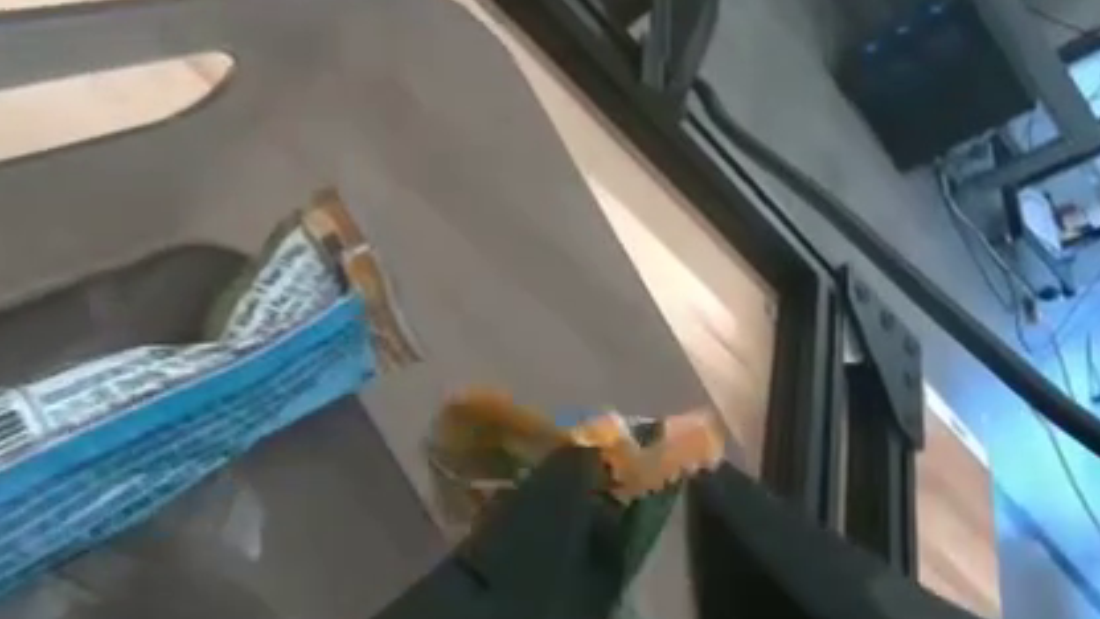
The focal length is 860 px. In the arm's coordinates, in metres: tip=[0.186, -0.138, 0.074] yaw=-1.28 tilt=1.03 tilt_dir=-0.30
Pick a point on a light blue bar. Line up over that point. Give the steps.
Light blue bar: at (25, 464)
Going straight down, the gripper lands at: (277, 575)
Gap right in the picture ≈ -0.054 m
Gap up in the picture ≈ 0.008 m
Picture right, in the arm's axes = (cos(yaw), sin(yaw)) = (cos(-1.28), sin(-1.28)) = (0.287, -0.958)
Picture up, in the arm's axes = (-sin(yaw), cos(yaw)) = (0.958, 0.287)
Move = gap right × picture right + gap up × picture up = -0.054 × (0.287, -0.958) + 0.008 × (0.958, 0.287) = (-0.008, 0.054) m
Target = tip + move = (0.186, -0.138) + (-0.008, 0.054) = (0.178, -0.084) m
Length of the move = √((-0.008)² + 0.054²) = 0.055 m
Lined up before the move (within 0.02 m)? 0.055 ≥ 0.02, so no
